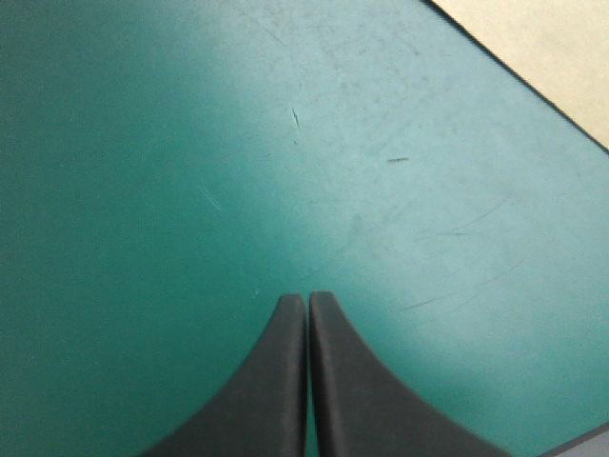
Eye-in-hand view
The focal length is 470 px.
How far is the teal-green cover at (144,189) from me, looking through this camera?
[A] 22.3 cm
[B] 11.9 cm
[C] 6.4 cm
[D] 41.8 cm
[A]
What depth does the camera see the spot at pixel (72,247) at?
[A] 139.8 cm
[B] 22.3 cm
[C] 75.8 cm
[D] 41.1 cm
[B]
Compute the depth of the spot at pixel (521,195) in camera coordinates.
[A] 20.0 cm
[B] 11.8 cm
[A]
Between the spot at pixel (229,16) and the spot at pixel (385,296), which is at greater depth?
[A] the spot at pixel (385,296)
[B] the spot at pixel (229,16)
[B]
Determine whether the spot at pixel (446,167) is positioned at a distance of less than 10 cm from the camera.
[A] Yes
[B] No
[B]
